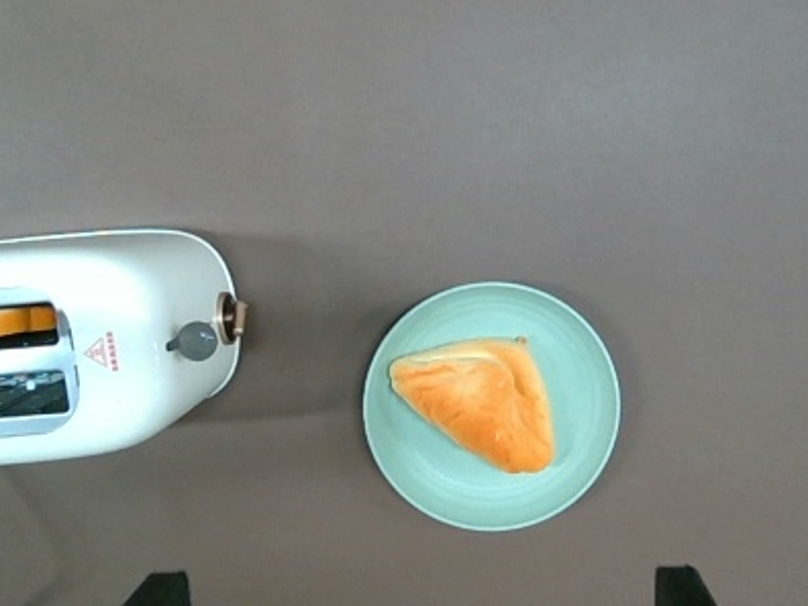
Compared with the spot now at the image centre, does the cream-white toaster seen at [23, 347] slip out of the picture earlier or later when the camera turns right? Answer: earlier
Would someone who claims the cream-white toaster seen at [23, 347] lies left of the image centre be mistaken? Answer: no
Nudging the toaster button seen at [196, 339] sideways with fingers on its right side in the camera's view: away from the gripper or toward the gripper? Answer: away from the gripper
